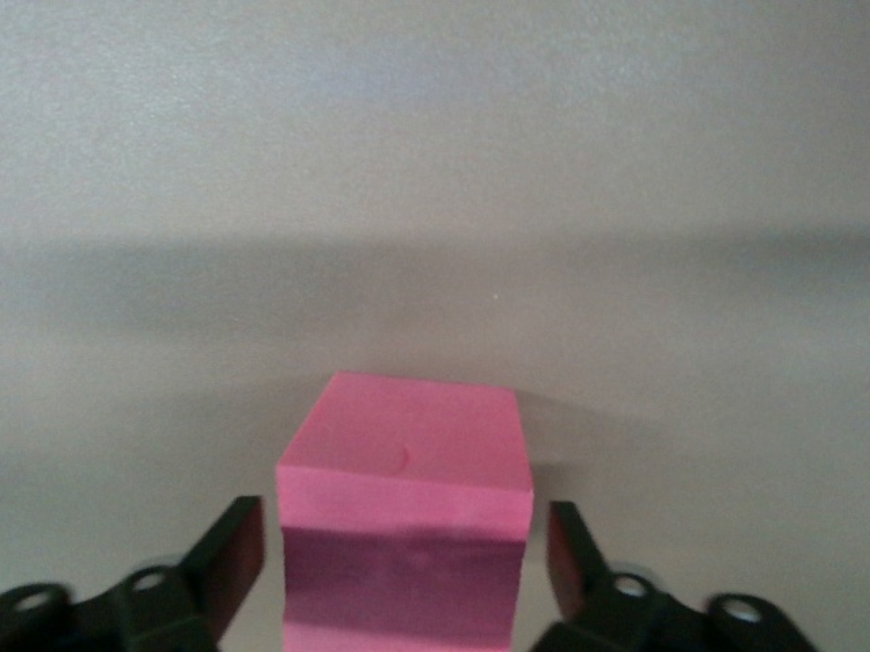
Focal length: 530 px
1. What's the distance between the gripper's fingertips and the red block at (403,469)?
Something like 4.8 centimetres.
